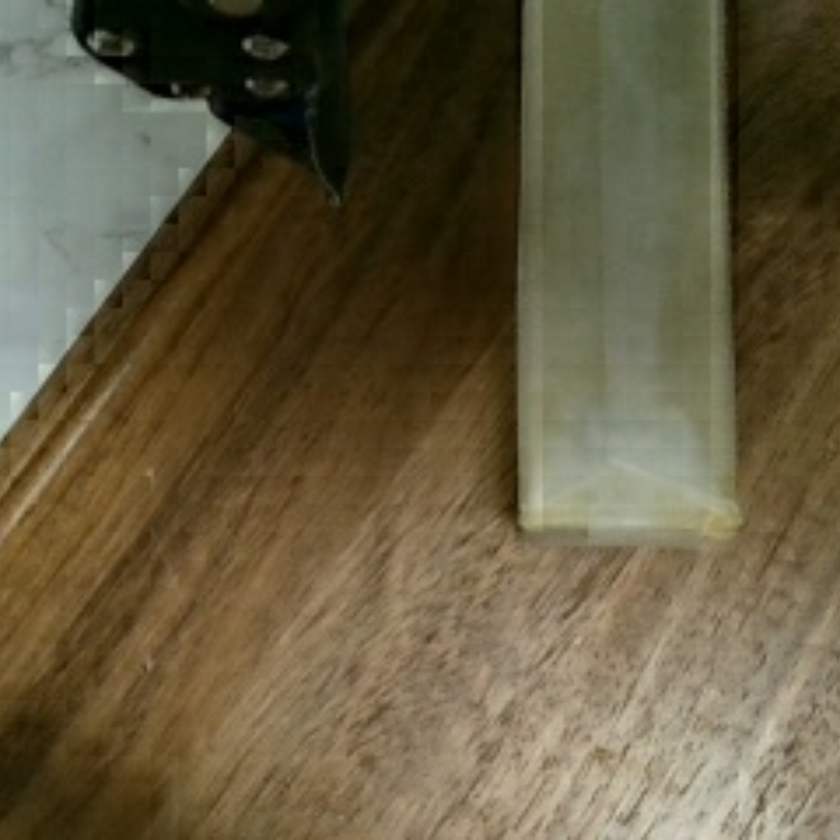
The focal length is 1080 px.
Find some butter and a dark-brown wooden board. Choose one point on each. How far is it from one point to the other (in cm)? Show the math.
Butter: pixel (624, 299), depth ≈ 16.3 cm
Dark-brown wooden board: pixel (348, 666), depth ≈ 19.0 cm
Gap across the image ≈ 7.5 cm
Depth gap = 19.0 − 16.3 = 2.7 cm
Total distance = √(gap across the image² + depth gap²) = √(7.5² + 2.7²) = 8.0 cm
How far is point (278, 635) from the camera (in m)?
0.192
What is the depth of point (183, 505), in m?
0.199
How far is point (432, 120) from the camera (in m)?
0.206
